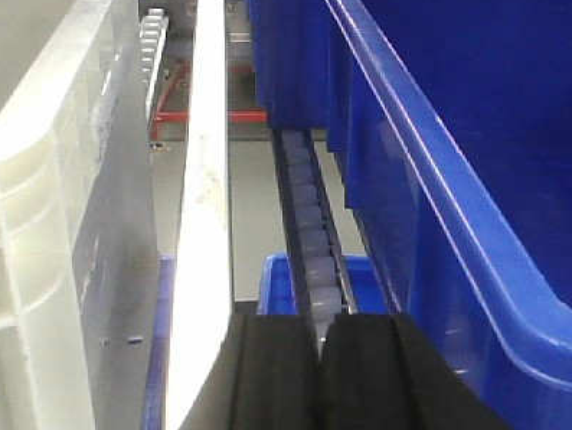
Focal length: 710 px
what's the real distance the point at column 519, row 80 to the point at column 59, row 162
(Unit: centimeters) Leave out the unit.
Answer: 53.1
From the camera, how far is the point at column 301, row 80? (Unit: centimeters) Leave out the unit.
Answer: 70.1
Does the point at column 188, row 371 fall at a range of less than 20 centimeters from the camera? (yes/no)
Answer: no
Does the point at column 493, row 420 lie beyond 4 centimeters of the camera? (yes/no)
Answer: yes
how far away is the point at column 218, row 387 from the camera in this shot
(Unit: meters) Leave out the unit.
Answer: 0.096
